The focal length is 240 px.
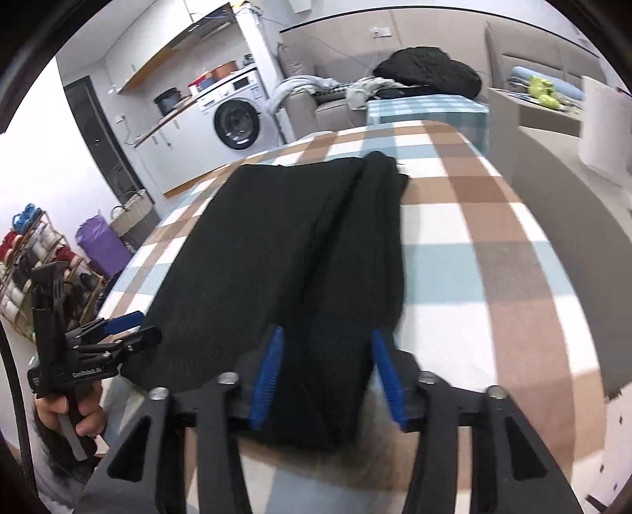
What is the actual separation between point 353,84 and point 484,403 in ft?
6.465

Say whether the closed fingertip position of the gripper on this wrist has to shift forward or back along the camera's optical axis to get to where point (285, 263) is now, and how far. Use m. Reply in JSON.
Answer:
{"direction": "forward", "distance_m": 0.063}

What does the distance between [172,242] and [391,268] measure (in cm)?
36.0

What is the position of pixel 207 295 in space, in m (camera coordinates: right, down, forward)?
(-0.105, 0.021, 0.196)

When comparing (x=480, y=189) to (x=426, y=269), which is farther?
(x=480, y=189)

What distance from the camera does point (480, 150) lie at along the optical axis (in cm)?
91.8

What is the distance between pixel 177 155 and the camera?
2150mm

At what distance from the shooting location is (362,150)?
41.3 centimetres

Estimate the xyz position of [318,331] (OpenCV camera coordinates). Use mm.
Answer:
(-5, 41, 162)

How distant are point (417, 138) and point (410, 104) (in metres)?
0.956

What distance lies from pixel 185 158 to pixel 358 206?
2.814m

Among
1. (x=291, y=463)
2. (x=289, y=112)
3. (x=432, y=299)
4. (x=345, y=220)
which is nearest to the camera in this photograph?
(x=291, y=463)

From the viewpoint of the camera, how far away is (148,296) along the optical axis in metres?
0.276

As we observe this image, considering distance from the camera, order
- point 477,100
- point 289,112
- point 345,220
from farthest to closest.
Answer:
point 289,112 → point 477,100 → point 345,220

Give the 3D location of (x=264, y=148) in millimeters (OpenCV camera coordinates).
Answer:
(-578, -1155, 2009)

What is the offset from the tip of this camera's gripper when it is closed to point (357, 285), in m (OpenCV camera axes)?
(0.023, -0.027, 0.053)

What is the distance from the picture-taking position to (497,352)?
0.131 meters

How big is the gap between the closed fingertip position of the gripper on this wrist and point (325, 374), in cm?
2.9

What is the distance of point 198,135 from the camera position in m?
1.951

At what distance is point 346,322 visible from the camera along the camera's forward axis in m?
0.163

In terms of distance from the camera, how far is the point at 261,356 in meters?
0.090

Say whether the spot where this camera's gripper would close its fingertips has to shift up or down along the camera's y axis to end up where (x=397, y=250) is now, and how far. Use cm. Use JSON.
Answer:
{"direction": "up", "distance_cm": 5.5}

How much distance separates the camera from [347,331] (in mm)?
159

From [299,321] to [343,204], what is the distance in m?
0.129

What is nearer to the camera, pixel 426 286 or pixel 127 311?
pixel 426 286

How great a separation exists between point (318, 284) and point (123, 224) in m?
1.795

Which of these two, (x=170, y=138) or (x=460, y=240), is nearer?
(x=460, y=240)
